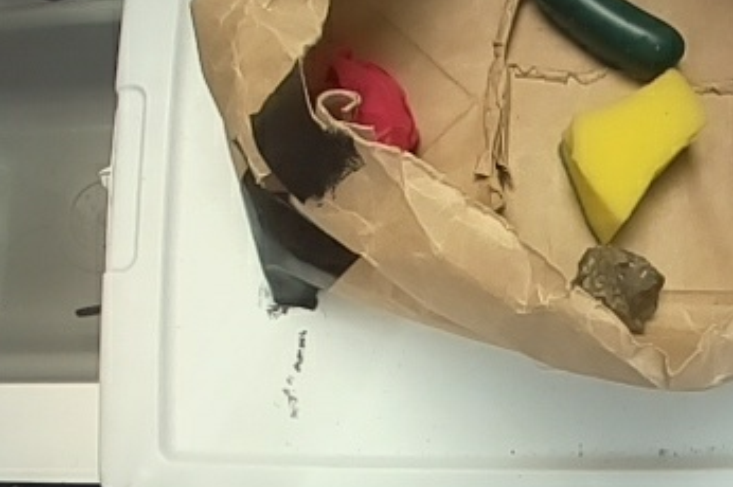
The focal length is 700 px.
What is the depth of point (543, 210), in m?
0.285
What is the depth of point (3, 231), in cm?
37.5
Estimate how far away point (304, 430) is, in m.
0.287
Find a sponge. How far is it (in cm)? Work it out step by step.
Location: (617, 147)
Edges: (586, 113), (660, 173)
Apparent span = sqrt((660 - 586)**2 + (173 - 113)**2) = 95 px
Real span ~ 3.6 cm
Distance from the camera = focal length * real span / apparent span = 700 * 3.6 / 95 = 26.5 cm
